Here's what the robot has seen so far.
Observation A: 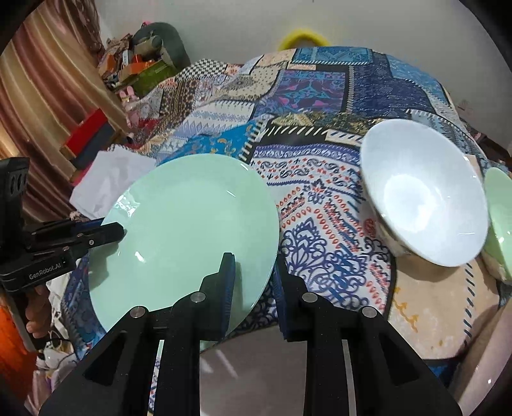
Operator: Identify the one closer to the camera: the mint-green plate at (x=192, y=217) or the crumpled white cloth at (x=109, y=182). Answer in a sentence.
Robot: Between the mint-green plate at (x=192, y=217) and the crumpled white cloth at (x=109, y=182), the one that comes first in depth is the mint-green plate.
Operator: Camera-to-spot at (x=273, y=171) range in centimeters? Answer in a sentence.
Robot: Seen from the camera, the spot at (x=273, y=171) lies at a depth of 21.3 cm.
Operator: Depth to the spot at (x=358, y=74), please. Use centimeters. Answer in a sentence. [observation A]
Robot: From the look of it, the spot at (x=358, y=74) is 37.5 cm from the camera.
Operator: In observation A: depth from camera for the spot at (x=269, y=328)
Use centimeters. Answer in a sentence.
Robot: Along the camera's viewing axis, the spot at (x=269, y=328) is 11.0 cm out.
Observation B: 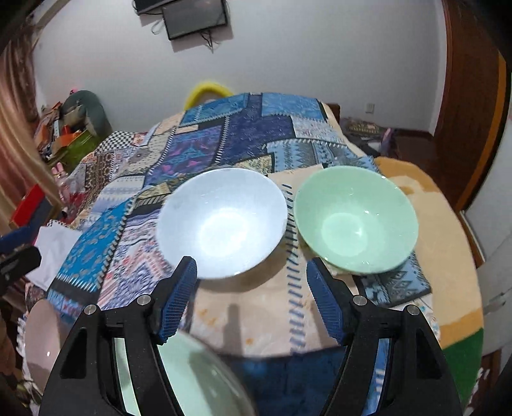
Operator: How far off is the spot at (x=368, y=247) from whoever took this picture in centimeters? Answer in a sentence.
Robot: The camera is separated from the spot at (x=368, y=247) by 20.0 cm.
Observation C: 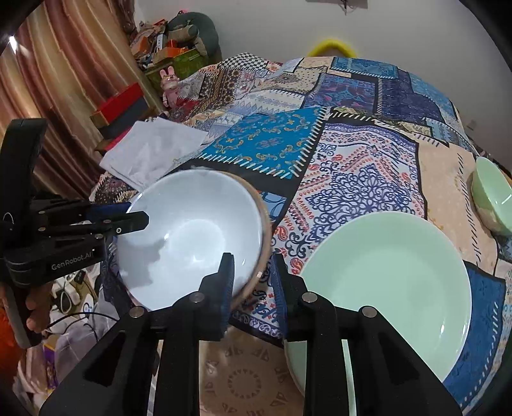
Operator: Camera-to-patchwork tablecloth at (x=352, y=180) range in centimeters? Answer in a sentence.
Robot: Measured from the camera, the patchwork tablecloth at (x=352, y=180) is 21.5 cm away.
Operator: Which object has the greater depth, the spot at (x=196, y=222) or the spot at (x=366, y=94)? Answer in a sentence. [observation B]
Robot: Comparing the spot at (x=196, y=222) with the spot at (x=366, y=94), the object at greater depth is the spot at (x=366, y=94).
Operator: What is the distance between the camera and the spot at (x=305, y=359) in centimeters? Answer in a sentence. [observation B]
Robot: The z-distance from the camera to the spot at (x=305, y=359) is 13.1 cm.
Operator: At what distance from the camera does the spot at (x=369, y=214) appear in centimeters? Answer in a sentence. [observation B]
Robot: Measured from the camera, the spot at (x=369, y=214) is 21.5 cm away.
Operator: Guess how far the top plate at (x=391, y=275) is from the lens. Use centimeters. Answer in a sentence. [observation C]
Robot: Seen from the camera, the top plate at (x=391, y=275) lies at a depth of 14.0 cm.
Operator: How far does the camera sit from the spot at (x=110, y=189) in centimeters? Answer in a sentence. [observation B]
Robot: The camera is separated from the spot at (x=110, y=189) by 48.0 cm.
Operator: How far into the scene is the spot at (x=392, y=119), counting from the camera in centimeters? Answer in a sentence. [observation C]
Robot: The distance between the camera and the spot at (x=392, y=119) comes out to 36.2 cm.
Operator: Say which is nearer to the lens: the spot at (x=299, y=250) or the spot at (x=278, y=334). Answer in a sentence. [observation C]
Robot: Between the spot at (x=299, y=250) and the spot at (x=278, y=334), the one closer to the camera is the spot at (x=278, y=334).
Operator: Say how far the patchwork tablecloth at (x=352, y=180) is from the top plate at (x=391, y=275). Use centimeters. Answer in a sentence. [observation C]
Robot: The straight-line distance between the patchwork tablecloth at (x=352, y=180) and the top plate at (x=391, y=275) is 12.2 cm.
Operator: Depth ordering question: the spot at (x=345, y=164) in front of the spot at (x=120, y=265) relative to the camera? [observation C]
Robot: Nope
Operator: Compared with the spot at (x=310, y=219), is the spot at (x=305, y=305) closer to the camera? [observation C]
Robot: Yep
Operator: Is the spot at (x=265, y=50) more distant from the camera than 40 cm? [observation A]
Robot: Yep
